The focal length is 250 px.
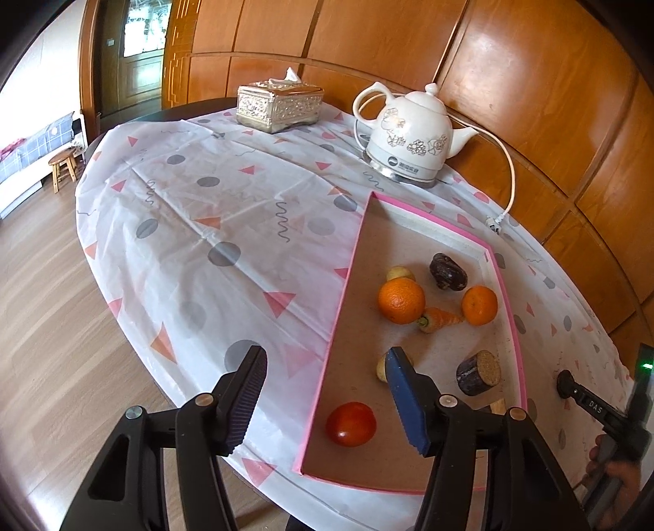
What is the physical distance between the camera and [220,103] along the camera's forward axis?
1.751 feet

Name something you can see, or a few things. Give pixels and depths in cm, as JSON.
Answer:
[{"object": "white kettle", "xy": [408, 138], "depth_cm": 34.4}]

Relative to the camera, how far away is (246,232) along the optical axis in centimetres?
23.7

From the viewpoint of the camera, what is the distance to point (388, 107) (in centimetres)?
34.7

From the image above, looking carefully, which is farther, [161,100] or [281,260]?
[161,100]

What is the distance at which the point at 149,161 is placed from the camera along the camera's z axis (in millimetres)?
290

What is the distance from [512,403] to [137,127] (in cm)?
70.5

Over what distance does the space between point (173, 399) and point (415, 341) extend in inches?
8.13

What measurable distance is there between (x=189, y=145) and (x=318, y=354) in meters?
0.410

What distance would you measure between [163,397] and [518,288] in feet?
1.525

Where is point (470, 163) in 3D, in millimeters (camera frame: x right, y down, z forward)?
(315, -262, 431)

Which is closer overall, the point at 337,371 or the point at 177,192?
the point at 337,371

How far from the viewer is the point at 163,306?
177 mm

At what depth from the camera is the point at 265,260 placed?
220mm

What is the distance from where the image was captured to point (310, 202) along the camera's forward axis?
0.294 meters

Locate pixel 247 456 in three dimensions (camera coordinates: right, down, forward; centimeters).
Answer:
(-5.5, 12.3, 14.2)

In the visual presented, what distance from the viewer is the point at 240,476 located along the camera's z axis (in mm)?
137
